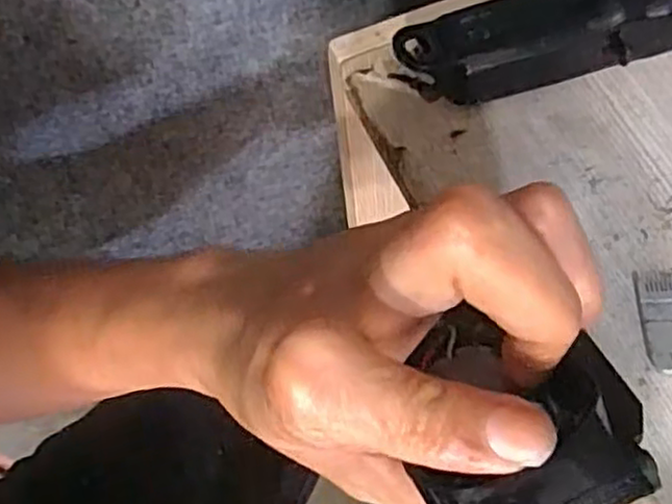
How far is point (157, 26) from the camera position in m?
0.467

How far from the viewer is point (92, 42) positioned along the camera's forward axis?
0.458 meters

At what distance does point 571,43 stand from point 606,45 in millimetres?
16

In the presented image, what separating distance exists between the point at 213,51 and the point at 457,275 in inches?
15.64

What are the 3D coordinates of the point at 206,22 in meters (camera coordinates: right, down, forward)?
(-0.079, -0.143, 0.480)

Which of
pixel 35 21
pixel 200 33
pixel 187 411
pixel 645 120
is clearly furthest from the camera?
pixel 187 411

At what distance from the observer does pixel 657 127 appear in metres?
0.313

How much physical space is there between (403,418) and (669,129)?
23.8cm

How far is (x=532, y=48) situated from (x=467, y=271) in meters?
0.195

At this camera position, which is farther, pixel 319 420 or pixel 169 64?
pixel 169 64

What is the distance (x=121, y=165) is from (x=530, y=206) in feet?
1.443

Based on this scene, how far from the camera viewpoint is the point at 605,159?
308 millimetres

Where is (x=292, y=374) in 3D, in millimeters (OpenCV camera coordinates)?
(-8, 22, 131)

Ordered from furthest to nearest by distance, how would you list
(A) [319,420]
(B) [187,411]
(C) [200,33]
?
1. (B) [187,411]
2. (C) [200,33]
3. (A) [319,420]

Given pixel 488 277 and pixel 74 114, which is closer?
pixel 488 277

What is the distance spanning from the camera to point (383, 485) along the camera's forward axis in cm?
19.8

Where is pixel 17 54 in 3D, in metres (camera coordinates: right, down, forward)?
(-0.177, -0.110, 0.441)

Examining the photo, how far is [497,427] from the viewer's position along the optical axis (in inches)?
5.38

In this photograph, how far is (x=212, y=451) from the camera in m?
0.624

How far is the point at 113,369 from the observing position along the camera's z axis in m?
0.284

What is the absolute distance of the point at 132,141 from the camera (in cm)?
53.8

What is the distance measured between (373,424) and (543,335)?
4.1 cm

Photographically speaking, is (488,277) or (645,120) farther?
(645,120)
